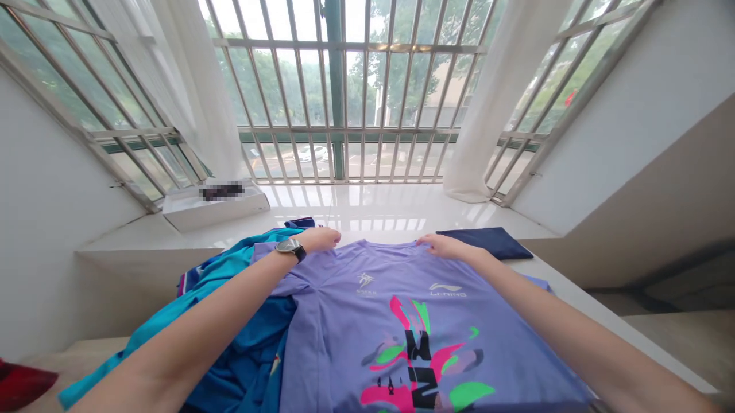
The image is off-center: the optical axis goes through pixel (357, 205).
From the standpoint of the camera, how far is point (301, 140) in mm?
1016

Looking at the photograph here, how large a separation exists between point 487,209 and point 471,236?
2.205 feet

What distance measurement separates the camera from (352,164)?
3.711 ft

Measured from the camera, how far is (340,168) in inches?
46.50

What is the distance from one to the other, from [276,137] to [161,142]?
0.51 m

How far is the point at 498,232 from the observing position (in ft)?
1.86

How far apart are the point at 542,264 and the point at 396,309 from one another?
0.44 meters

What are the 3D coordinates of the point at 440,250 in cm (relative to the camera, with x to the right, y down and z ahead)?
(19.1, 13.8, 41.0)

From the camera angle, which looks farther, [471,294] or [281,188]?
[281,188]

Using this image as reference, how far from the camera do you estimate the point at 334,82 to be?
86.3 cm

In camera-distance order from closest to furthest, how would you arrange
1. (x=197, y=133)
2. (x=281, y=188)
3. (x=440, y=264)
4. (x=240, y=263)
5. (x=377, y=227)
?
1. (x=240, y=263)
2. (x=440, y=264)
3. (x=197, y=133)
4. (x=281, y=188)
5. (x=377, y=227)

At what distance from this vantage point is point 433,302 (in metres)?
0.37

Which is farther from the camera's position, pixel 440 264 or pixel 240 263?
pixel 440 264

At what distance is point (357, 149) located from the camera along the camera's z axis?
41.65 inches

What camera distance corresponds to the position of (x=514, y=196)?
34.38 inches

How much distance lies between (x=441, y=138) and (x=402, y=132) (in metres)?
0.24

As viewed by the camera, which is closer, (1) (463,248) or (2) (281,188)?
(1) (463,248)

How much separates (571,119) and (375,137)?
771 mm

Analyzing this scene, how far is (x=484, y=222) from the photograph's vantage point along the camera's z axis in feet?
3.53

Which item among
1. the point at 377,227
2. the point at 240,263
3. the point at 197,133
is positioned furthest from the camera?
the point at 377,227

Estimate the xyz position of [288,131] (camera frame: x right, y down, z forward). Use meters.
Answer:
(-0.380, -0.534, 0.969)

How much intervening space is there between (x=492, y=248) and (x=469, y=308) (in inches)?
9.37

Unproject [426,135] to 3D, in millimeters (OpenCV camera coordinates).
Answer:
(394, -532, 1024)
